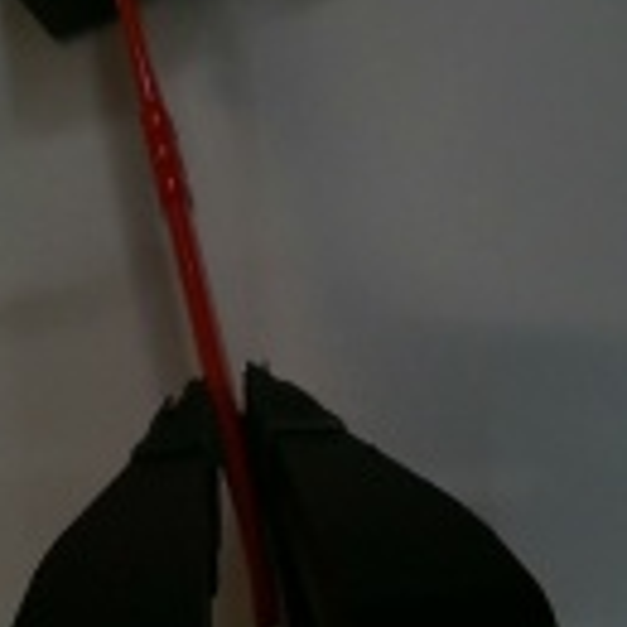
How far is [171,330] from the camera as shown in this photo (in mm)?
190

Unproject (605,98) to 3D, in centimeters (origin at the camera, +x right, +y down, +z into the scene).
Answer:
(6.6, -3.7, 18.4)

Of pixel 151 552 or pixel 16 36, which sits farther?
pixel 16 36

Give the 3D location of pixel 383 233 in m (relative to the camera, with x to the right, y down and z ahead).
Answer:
(0.016, -0.014, 0.187)

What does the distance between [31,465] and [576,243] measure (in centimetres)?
14.0

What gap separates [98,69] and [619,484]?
14.7 centimetres

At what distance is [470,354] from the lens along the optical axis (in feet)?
0.600

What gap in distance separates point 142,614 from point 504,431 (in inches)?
4.76

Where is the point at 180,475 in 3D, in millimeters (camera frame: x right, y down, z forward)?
(-19, 17, 105)

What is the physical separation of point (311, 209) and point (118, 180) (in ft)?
0.166

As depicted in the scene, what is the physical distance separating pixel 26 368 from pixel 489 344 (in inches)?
4.59

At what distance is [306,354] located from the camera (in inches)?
7.31

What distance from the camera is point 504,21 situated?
18.7cm

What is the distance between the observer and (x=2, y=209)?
195 mm

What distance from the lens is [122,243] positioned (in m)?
0.192

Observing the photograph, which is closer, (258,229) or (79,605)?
(79,605)

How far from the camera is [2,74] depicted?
0.647 feet

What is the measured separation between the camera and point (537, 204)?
18.4 centimetres

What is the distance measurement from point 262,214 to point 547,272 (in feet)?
0.220

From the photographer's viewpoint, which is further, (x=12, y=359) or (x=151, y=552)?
(x=12, y=359)

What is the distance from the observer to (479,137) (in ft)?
0.610
